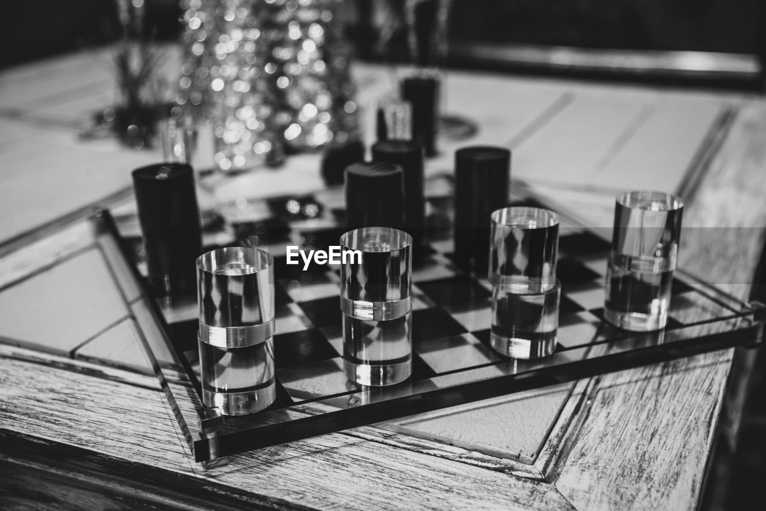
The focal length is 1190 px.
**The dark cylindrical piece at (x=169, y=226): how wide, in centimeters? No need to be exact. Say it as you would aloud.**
three centimetres

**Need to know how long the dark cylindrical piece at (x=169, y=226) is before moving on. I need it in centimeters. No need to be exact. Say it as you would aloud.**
seven centimetres

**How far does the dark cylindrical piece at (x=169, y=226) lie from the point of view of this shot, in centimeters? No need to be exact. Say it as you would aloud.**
sixty-two centimetres

